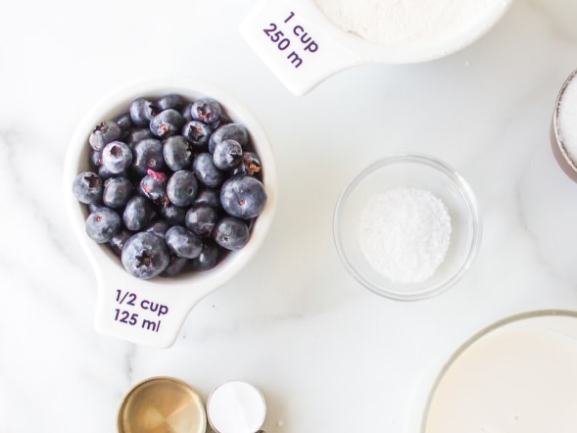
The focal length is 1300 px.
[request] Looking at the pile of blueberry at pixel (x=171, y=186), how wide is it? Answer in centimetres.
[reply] Roughly 7.3 cm.
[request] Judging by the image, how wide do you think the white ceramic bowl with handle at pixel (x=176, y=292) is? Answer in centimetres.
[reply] I'd put it at 7.9 cm.
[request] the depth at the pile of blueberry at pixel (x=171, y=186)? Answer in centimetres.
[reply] Depth: 50.9 cm.
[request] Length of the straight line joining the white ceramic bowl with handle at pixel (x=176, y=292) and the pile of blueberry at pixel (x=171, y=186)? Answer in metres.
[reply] Around 0.042 m, point to point.
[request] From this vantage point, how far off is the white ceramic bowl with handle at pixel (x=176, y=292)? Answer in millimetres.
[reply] Approximately 513 mm.
